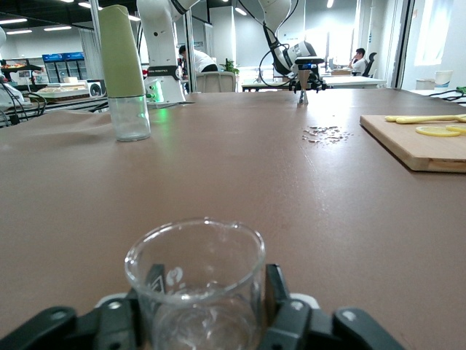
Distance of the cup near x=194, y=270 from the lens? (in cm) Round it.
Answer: approximately 16 cm
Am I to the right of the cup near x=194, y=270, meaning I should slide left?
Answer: yes
